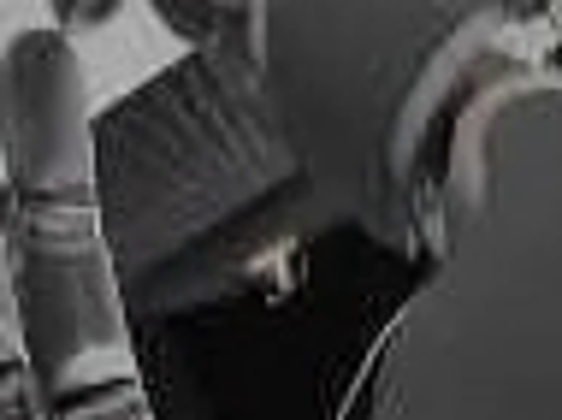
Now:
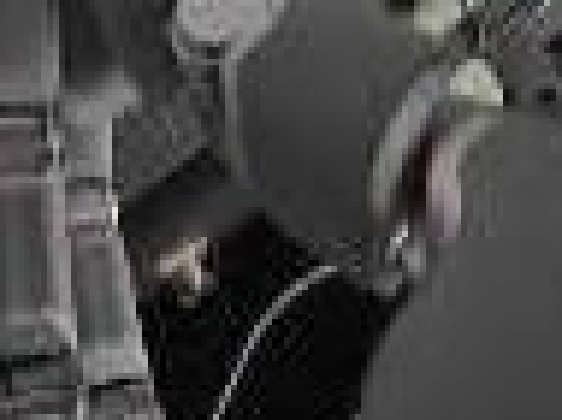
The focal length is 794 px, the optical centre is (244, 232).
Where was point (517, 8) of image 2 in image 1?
out of view
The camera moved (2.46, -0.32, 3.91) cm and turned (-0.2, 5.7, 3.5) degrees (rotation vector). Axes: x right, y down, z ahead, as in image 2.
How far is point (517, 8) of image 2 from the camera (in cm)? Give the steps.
Match in image 1: out of view, so can't triangulate
Depth ~ 107.5 cm
